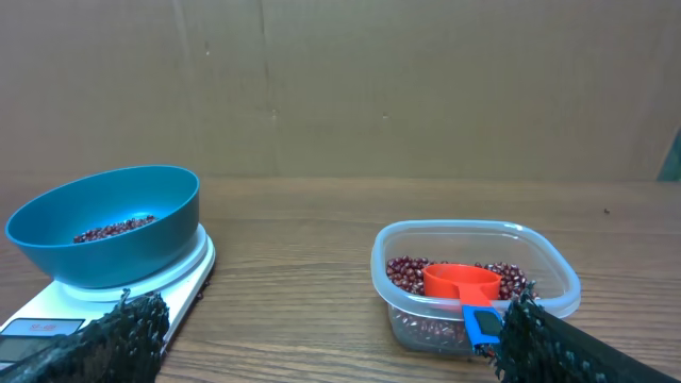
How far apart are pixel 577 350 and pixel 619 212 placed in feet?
1.828

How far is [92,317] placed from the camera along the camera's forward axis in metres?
0.311

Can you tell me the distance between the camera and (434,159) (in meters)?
0.605

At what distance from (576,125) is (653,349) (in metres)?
0.378

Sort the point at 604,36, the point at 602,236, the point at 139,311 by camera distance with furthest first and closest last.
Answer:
the point at 604,36 → the point at 602,236 → the point at 139,311

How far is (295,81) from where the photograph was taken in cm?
57.0

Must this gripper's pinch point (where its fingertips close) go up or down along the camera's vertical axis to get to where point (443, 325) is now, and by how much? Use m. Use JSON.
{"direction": "down", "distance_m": 0.066}

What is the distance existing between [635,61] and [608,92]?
51mm

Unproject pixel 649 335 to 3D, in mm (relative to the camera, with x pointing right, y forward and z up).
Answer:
(276, 304, -129)

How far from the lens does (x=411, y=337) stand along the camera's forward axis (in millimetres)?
282

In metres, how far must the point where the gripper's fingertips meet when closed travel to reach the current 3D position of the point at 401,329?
0.211

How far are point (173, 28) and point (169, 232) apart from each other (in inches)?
15.50

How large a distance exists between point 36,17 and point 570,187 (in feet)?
3.035

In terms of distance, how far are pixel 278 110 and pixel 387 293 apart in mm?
418

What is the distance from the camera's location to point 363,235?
1.512 feet

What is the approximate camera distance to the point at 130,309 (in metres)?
0.080

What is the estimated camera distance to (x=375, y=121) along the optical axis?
0.586 meters

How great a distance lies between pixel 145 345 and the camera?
8.3 centimetres

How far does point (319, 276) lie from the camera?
1.278ft

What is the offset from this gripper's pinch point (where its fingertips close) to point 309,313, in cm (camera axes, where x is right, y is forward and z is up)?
(-2.8, 24.6, -8.7)

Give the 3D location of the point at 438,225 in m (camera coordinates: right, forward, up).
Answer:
(0.100, 0.341, -0.035)

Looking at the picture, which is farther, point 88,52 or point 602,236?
point 88,52

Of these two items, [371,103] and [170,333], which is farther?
[371,103]

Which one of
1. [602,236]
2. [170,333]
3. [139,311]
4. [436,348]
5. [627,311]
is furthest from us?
[602,236]

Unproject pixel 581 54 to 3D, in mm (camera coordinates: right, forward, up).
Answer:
(365, 512, 202)

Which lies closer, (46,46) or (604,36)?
(604,36)

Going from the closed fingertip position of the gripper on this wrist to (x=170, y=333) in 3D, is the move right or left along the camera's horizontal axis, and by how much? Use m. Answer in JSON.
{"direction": "left", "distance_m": 0.148}
